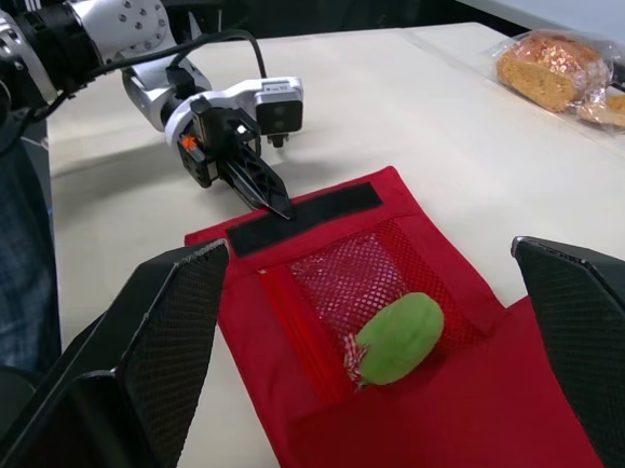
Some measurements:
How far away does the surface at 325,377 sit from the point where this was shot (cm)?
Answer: Depth: 25.0 cm.
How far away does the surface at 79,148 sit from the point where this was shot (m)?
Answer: Depth: 0.416 m.
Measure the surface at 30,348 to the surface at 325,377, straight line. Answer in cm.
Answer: Roughly 68.3 cm in a straight line.
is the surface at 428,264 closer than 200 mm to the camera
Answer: No
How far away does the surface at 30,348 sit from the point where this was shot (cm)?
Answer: About 72.1 cm.
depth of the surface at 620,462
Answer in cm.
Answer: Roughly 6.4 cm from the viewpoint.
